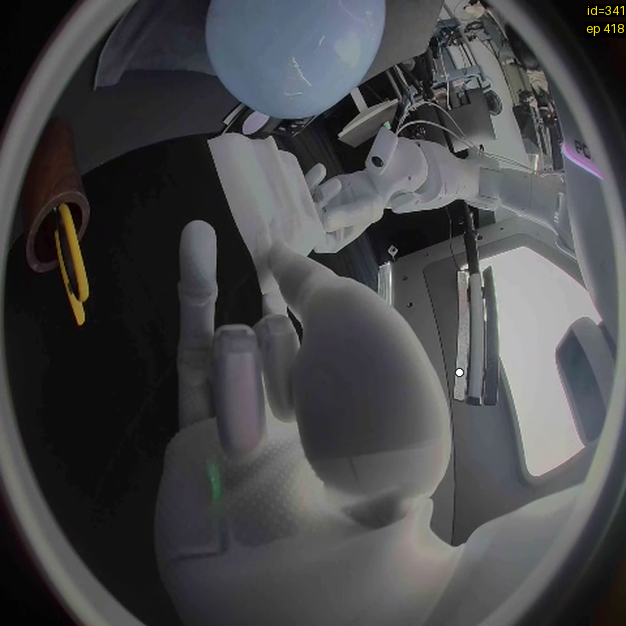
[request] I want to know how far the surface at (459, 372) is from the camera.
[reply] approximately 38.8 centimetres
